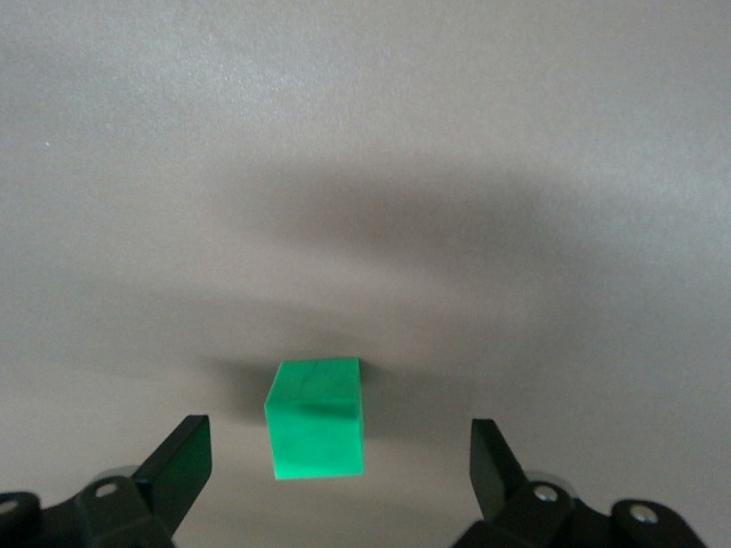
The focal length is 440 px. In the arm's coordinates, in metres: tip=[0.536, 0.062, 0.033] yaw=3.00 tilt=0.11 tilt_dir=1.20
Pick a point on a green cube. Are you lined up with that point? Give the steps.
Green cube: at (318, 418)
Where the gripper would land: (341, 446)
Gap right in the image ≈ -0.007 m
Gap up in the image ≈ 0.014 m
Image right, in the arm's axes = (cos(yaw), sin(yaw)) = (cos(3.00), sin(3.00)) = (-0.990, 0.141)
Image up, in the arm's axes = (-sin(yaw), cos(yaw)) = (-0.141, -0.990)
Move = gap right × image right + gap up × image up = -0.007 × (-0.990, 0.141) + 0.014 × (-0.141, -0.990) = (0.005, -0.015) m
Target = tip + move = (0.536, 0.062) + (0.005, -0.015) = (0.541, 0.047) m
Distance to move = √(0.005² + (-0.015)²) = 0.016 m
Lined up (within 0.02 m)? 0.016 < 0.02, so yes
